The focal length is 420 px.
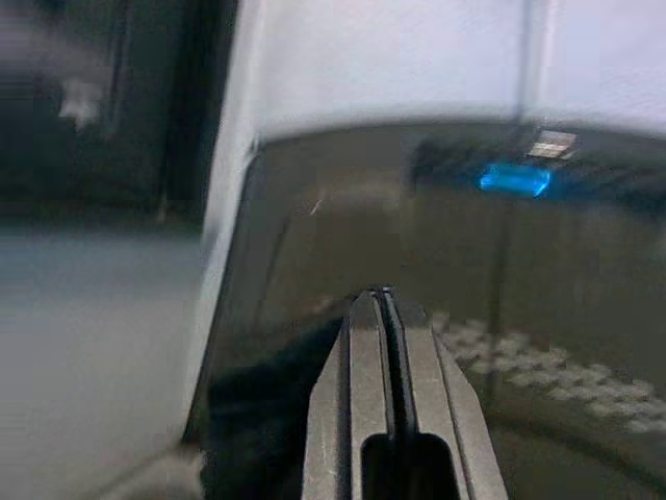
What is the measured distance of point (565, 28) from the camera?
1.379 feet

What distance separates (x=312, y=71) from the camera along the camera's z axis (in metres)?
0.533

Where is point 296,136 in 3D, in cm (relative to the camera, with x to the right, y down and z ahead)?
(-3.2, -9.4, 36.4)

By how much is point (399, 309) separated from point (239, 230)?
29.0 cm

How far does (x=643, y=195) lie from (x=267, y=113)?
42.2 cm

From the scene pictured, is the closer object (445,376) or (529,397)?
(445,376)

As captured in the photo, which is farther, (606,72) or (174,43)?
(174,43)

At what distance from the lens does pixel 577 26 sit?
41.5 centimetres

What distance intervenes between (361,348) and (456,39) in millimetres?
481

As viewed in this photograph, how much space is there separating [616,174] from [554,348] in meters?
0.117

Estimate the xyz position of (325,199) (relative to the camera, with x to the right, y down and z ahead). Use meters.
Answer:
(-0.006, -0.037, 0.340)

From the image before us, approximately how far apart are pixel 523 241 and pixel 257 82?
41.2 centimetres

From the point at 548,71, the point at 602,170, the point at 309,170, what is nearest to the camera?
the point at 602,170

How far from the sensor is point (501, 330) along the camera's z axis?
286 millimetres

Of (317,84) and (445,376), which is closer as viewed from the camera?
(445,376)

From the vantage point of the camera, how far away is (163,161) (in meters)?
0.528

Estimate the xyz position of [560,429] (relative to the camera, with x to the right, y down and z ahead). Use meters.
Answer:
(0.149, 0.121, 0.274)

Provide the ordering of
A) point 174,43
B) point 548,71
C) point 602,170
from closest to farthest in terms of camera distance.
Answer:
point 602,170 → point 548,71 → point 174,43

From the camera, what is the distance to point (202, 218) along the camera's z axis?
55.5 centimetres

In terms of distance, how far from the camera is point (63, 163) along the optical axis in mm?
434

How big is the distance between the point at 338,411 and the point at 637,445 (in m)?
0.279

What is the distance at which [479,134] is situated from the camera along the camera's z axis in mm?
300

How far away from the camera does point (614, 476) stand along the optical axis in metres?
0.262
